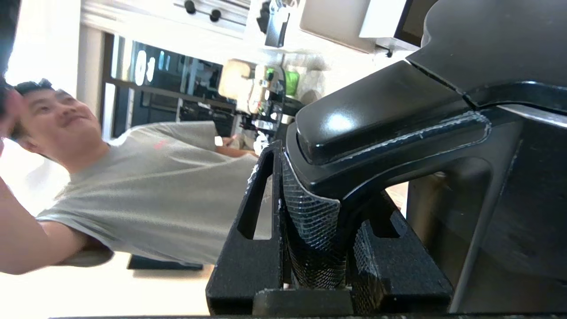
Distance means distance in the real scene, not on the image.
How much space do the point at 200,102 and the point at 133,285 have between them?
2.876 metres

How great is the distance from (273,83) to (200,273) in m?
2.046

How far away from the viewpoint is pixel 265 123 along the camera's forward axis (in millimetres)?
2700

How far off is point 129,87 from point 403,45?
388.2cm

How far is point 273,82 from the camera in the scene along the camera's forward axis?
2.865 m

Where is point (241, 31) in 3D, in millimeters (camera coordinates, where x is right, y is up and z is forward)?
(-574, 1757, 3796)

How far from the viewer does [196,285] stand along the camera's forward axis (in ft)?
8.920

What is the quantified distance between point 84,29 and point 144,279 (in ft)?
9.991

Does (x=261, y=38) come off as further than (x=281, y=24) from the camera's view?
Yes

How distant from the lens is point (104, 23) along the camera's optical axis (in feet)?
11.406

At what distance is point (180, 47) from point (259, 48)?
1043mm

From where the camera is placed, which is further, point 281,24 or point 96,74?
point 96,74

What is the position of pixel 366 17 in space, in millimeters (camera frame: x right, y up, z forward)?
(478, 857, 1664)

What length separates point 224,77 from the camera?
390.1 cm

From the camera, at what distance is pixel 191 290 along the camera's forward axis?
2642 millimetres

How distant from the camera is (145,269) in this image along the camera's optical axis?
2662 millimetres

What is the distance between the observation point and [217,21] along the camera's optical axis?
3.706m

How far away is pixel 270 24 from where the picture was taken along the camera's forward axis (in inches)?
118.03

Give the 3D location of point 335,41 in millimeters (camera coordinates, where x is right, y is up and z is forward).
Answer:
(296, 718, 1676)

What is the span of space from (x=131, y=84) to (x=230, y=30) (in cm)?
164.7
